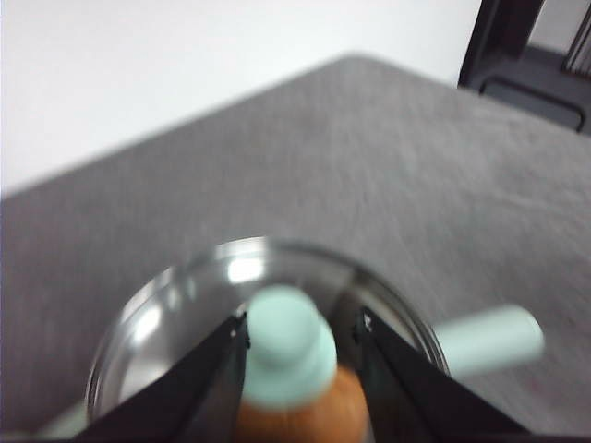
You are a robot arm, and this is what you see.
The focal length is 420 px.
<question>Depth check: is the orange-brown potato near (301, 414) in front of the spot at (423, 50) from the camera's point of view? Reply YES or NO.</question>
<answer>YES</answer>
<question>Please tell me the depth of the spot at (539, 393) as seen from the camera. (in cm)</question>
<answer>34.7 cm</answer>
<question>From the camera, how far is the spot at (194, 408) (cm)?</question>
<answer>7.7 cm</answer>
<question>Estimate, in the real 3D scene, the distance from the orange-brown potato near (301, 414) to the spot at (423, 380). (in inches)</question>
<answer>4.3 in</answer>
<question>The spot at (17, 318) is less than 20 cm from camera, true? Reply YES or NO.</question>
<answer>NO</answer>
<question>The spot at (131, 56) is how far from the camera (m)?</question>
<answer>0.501 m</answer>
